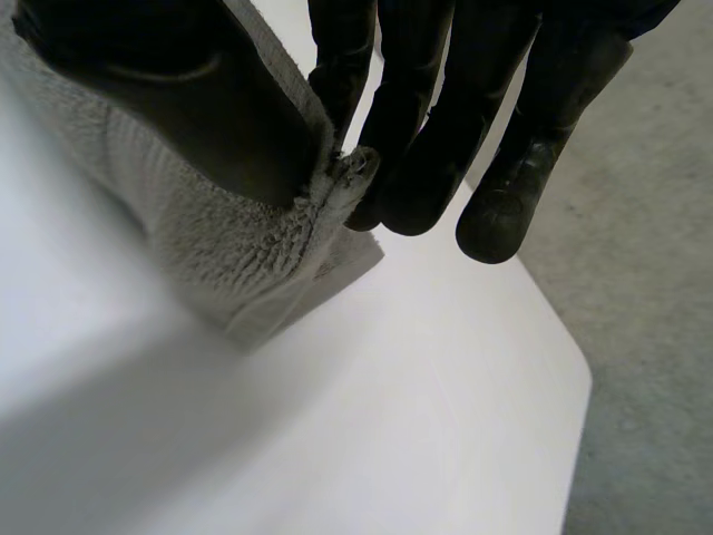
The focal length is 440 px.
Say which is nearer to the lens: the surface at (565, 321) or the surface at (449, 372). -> The surface at (449, 372).
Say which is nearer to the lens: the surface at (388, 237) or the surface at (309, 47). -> The surface at (388, 237).
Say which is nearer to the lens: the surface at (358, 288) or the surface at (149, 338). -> The surface at (149, 338).
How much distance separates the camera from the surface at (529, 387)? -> 515 millimeters.
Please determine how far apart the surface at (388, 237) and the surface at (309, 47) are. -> 288 millimeters.
